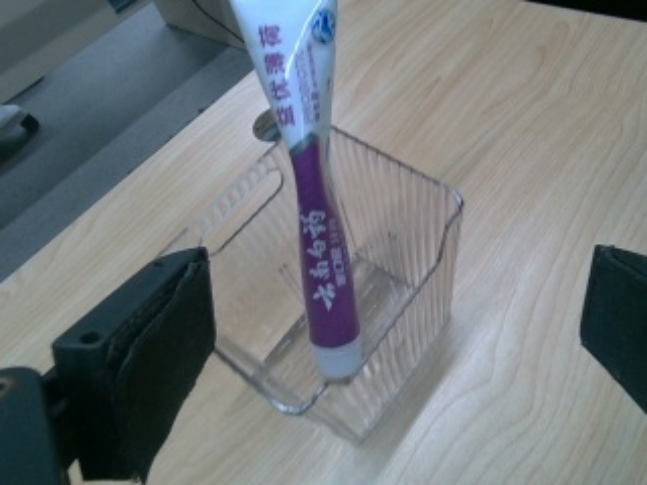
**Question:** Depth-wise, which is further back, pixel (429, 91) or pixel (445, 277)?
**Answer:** Pixel (429, 91).

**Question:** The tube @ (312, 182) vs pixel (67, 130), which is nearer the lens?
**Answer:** The tube @ (312, 182).

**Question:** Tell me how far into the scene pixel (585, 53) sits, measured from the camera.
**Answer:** 35.6 cm.

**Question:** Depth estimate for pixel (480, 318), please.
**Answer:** 25.4 cm.

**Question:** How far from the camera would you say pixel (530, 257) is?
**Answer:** 26.7 cm.

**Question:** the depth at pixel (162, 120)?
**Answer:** 145.3 cm.

